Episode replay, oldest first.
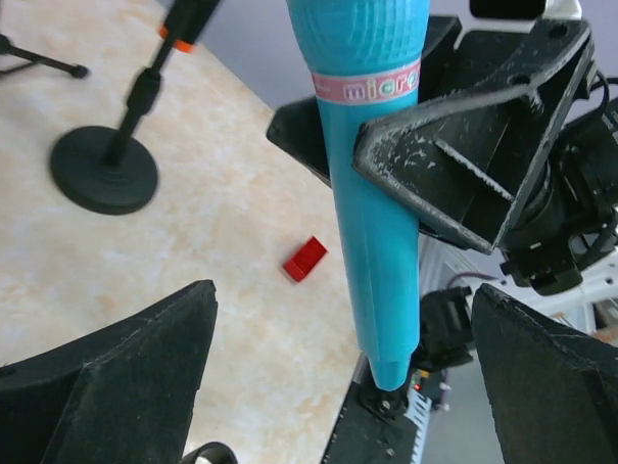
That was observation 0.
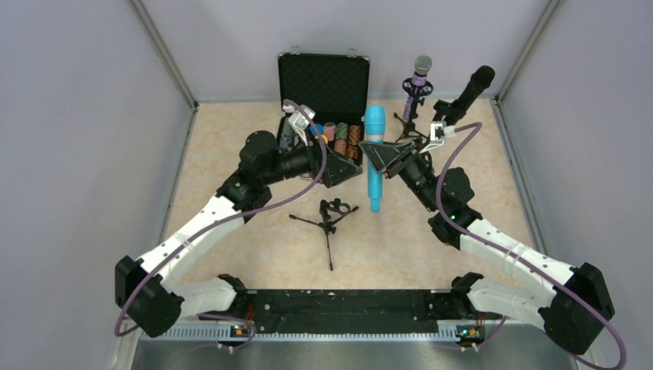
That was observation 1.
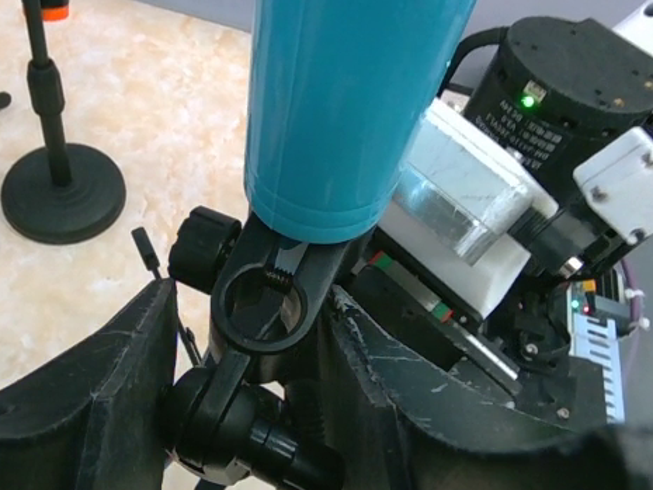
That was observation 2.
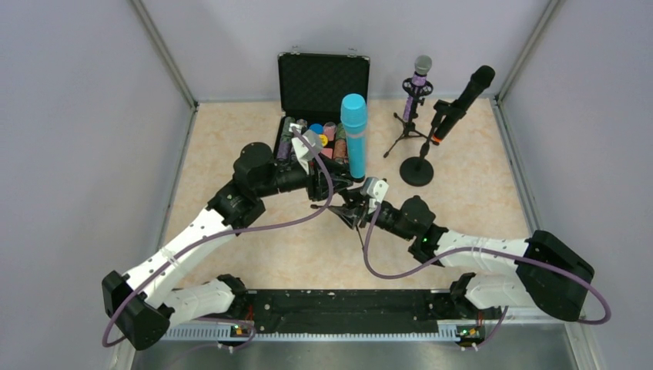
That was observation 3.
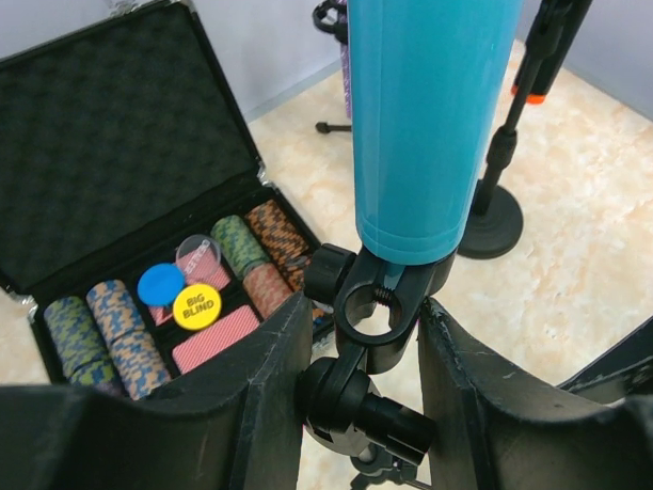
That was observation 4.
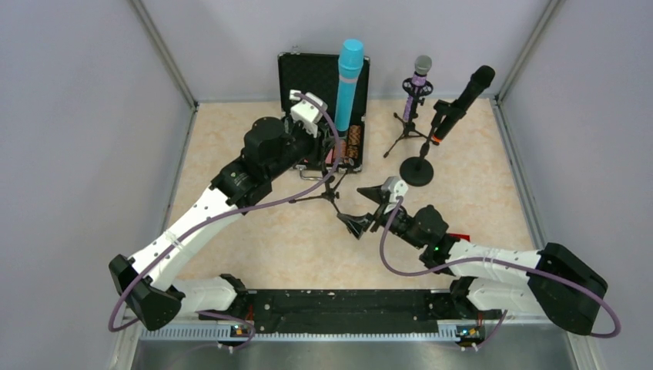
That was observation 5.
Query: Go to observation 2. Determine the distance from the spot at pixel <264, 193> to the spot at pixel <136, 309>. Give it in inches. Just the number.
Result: 1.3
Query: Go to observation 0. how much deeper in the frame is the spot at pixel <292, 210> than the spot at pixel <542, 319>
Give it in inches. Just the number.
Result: 21.4
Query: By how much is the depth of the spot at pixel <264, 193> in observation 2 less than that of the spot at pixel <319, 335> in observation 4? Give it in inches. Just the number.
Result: 13.5
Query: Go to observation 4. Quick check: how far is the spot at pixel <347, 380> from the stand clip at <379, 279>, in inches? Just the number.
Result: 1.2
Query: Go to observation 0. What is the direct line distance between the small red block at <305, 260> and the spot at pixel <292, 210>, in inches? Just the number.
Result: 3.8
